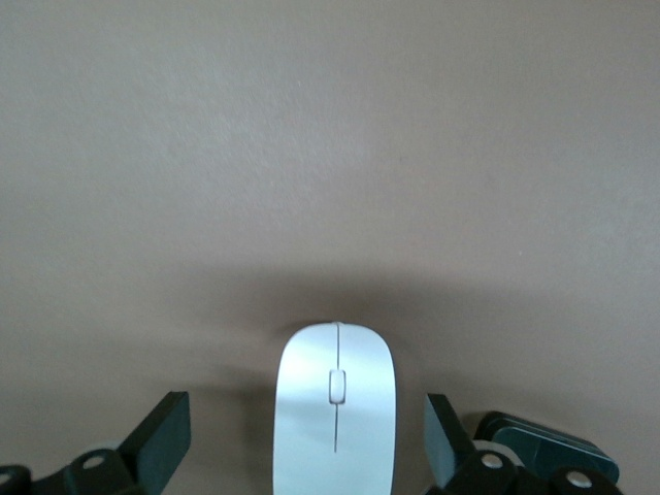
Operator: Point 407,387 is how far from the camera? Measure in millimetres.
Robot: approximately 217 millimeters
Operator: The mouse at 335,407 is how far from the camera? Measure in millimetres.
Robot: approximately 192 millimeters
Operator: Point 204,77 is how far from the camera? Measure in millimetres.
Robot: approximately 194 millimeters
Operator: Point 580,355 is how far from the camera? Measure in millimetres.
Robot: approximately 222 millimeters
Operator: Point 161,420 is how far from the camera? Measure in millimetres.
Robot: approximately 128 millimeters
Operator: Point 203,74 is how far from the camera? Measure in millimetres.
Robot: approximately 194 millimeters
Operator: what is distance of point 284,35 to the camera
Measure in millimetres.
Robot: approximately 195 millimeters
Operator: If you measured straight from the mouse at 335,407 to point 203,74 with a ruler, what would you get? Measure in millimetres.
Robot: approximately 174 millimeters
